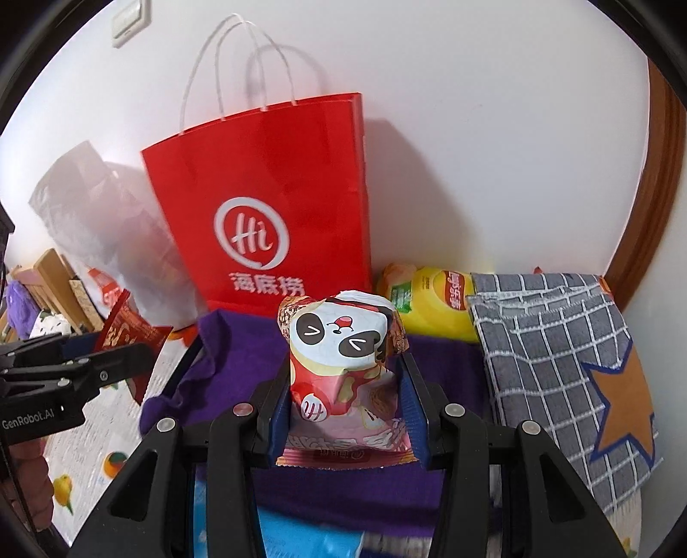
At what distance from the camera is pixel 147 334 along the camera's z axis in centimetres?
12.6

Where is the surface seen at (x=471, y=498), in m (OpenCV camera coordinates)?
(0.028, 0.047, 0.041)

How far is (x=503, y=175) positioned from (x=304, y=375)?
33.0 cm

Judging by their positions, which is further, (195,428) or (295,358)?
(295,358)

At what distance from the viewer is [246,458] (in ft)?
0.204

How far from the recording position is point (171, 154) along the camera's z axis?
0.615ft

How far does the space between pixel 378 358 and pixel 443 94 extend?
11.39 inches

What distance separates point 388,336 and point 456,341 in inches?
8.27

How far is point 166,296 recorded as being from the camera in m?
0.312

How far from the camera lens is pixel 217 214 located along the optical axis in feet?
0.768

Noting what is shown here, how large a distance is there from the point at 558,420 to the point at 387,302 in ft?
0.832

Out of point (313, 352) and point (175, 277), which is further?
point (175, 277)

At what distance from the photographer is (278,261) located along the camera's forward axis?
262mm

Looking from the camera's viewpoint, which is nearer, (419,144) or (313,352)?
(313,352)

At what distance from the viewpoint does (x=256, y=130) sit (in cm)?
17.0

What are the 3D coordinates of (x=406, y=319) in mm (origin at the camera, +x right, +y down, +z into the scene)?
(68, 33, 307)

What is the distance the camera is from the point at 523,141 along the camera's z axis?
233 mm
